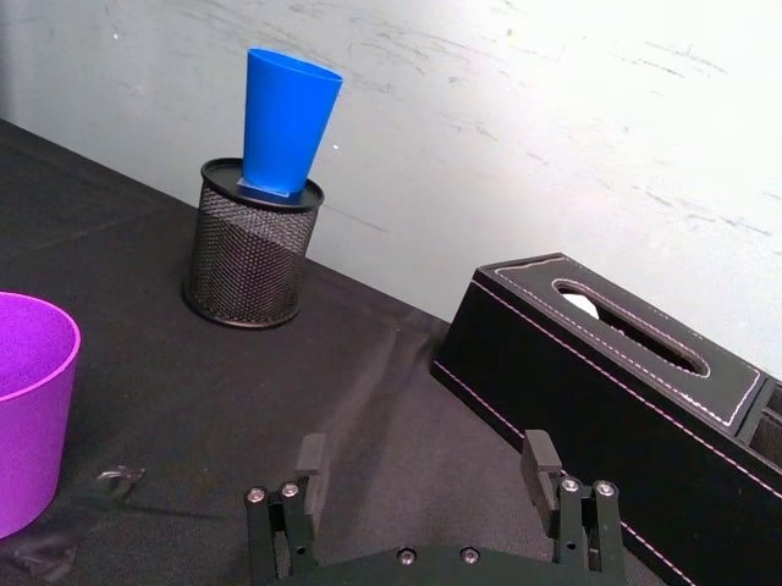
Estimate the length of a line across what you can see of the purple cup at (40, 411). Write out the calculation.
Physical size ≈ 8.6 cm
Edges: (40, 300), (40, 514)
Size in pixels = 514 - 300 = 214 px
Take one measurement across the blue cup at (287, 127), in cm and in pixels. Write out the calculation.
Physical size ≈ 4.9 cm
Edges: (246, 113), (320, 138)
Size in pixels = √((320 - 246)² + (138 - 113)²) = 78 px
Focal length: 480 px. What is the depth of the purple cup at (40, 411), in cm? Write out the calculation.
Depth = focal length · physical size / size in pixels = 480 · 8.6 / 214 = 19.3 cm
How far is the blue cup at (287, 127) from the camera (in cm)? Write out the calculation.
Depth = focal length · physical size / size in pixels = 480 · 4.9 / 78 = 30.2 cm
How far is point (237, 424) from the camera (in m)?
0.269
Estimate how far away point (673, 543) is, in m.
0.263
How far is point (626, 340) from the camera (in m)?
0.306
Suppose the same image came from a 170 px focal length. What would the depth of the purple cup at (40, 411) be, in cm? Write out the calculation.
Depth = focal length · physical size / size in pixels = 170 · 8.6 / 214 = 6.8 cm
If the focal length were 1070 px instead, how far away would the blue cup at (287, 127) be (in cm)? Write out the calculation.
Depth = focal length · physical size / size in pixels = 1070 · 4.9 / 78 = 67.2 cm
